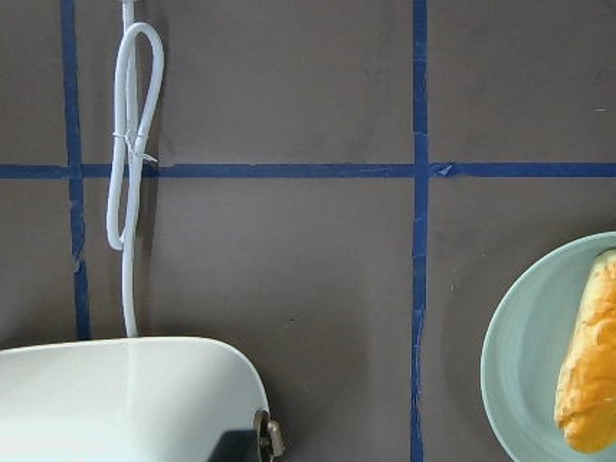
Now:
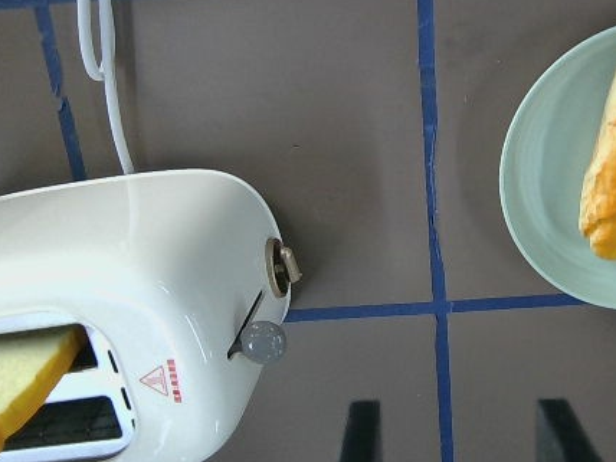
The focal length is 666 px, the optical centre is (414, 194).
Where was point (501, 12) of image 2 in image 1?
[488, 213]
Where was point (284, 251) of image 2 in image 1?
[271, 424]
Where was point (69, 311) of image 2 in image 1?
out of view
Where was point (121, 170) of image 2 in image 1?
[125, 333]
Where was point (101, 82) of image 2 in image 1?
[120, 251]
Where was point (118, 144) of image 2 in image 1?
[126, 308]
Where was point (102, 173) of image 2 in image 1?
[107, 334]
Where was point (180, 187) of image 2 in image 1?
[179, 356]
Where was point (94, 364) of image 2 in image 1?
out of view
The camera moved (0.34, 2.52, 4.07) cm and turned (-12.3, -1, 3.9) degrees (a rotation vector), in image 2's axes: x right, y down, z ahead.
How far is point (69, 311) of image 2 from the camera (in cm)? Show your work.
Match in image 1: out of view, so can't triangulate
Depth: about 31.3 cm
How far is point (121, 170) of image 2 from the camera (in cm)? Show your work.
Match in image 1: (125, 333)
Lens distortion: small
With the camera's turn undone = (125, 333) rotated by (12.3, 1, -3.9) degrees = (150, 206)
Parallax in y = 206 - 170 = 36 px
Pixels from centre = 206 - 194 = 12 px
Depth = (focal length * move down - pixels from centre * move ahead) / parallax = (666 * 2.52 - 12 * 4.07) / 36 = (1678.32 - 48.84) / 36 = 1629.48 / 36 = 45.3 cm
